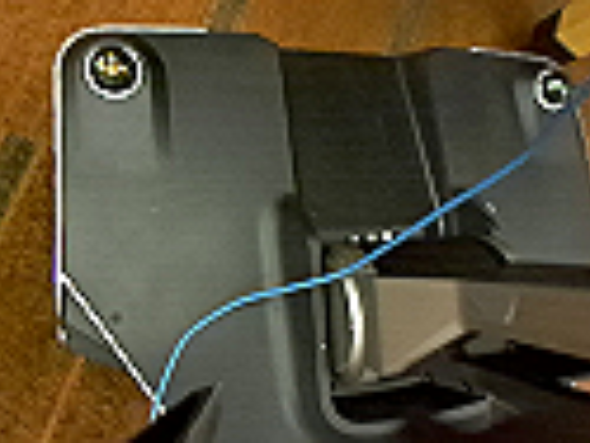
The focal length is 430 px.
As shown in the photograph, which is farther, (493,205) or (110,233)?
(493,205)

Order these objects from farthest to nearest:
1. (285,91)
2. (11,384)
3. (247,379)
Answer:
(11,384), (285,91), (247,379)

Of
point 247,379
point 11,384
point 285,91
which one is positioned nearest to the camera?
point 247,379

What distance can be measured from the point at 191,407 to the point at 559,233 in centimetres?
55.9

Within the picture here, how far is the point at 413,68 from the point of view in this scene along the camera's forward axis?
54.3cm

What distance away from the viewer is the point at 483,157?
20.86 inches

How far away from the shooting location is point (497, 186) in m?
0.526

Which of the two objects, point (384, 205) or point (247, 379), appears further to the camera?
point (384, 205)

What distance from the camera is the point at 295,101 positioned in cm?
49.2

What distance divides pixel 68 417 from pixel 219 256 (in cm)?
43.2

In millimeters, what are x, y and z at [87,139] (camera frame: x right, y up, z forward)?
(-195, 77, 393)

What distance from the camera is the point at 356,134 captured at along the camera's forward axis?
50.6 centimetres

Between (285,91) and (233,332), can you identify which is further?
(285,91)

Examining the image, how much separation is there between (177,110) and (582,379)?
0.382 meters

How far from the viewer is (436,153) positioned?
519mm

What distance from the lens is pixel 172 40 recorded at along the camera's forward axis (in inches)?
17.11

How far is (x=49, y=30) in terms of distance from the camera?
25.70 inches

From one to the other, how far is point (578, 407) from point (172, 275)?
0.307 meters

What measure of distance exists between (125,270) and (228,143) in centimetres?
15.8

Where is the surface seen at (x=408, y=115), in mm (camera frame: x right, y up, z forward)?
(139, 132, 535)

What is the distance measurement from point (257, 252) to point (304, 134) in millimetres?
157

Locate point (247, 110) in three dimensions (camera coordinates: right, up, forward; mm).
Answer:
(-49, 115, 442)

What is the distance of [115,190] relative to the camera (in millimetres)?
392
